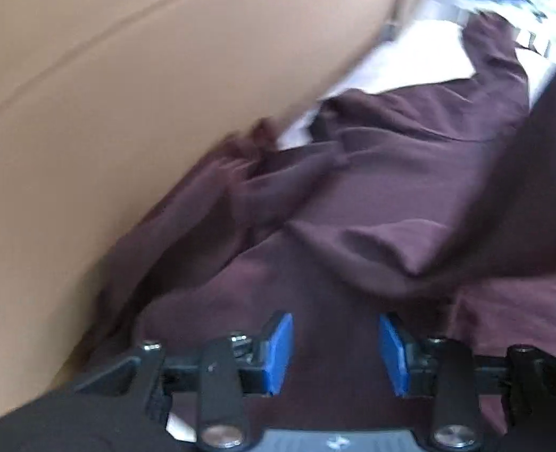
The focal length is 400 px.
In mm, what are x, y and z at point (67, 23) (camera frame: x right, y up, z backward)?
(-75, 67, -110)

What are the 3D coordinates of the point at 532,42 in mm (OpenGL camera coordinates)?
(345, 260, -430)

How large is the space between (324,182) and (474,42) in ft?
0.911

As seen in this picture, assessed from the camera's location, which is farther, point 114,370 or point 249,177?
point 249,177

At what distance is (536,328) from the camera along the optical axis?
0.192m

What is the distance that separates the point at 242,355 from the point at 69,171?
0.109 metres

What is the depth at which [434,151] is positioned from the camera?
278 mm

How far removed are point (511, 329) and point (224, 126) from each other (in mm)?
207

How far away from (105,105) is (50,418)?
0.413 feet

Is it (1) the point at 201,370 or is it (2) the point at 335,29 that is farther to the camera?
(2) the point at 335,29

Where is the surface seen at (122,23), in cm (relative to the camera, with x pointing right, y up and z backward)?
(-6.3, 7.7, -13.2)

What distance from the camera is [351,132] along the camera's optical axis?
0.284 metres

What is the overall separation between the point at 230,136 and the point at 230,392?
0.618ft

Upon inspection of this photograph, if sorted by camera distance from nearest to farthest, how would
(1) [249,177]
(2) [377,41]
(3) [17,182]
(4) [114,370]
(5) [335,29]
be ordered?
(4) [114,370], (3) [17,182], (1) [249,177], (5) [335,29], (2) [377,41]

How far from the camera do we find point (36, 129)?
12.4 centimetres

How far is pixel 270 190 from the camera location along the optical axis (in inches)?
8.98

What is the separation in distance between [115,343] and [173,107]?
0.119 m

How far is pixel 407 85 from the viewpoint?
1.082 feet

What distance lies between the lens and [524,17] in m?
0.450

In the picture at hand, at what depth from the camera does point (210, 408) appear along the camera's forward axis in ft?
0.233

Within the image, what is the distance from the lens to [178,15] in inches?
6.14

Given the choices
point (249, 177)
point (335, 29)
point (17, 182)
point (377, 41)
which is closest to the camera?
point (17, 182)
